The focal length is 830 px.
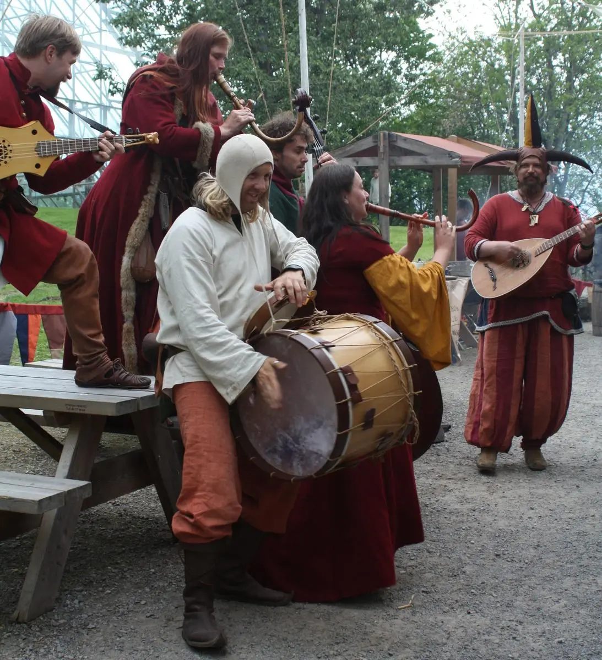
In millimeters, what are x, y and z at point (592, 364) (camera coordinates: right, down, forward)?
(3148, 371, 8938)

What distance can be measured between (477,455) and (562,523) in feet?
4.46

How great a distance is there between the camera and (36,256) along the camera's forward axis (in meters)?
3.24

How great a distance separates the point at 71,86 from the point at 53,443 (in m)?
17.9

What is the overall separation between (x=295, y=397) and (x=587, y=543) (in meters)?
1.80

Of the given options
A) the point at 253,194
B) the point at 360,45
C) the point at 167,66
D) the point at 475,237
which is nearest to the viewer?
the point at 253,194

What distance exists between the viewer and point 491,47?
881 inches

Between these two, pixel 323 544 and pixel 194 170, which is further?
pixel 194 170

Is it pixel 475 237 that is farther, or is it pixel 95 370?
pixel 475 237

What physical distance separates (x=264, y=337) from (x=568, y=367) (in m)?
2.78

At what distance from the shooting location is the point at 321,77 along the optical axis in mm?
15570

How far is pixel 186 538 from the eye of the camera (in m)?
2.57

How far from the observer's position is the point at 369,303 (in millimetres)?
3232

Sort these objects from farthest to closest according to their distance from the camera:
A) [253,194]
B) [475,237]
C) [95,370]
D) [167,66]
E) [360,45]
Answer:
1. [360,45]
2. [475,237]
3. [167,66]
4. [95,370]
5. [253,194]

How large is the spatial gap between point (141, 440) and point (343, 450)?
1.29 m

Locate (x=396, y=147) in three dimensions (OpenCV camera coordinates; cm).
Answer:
(121, -231, 1045)

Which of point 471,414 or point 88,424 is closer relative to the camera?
point 88,424

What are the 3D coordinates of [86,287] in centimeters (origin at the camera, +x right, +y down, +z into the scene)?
(-87, -17, 337)

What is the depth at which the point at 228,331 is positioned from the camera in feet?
8.57

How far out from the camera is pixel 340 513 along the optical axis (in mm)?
3105

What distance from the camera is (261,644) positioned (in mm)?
2676

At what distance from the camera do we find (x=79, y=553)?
11.7 ft

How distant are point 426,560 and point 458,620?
2.02 feet
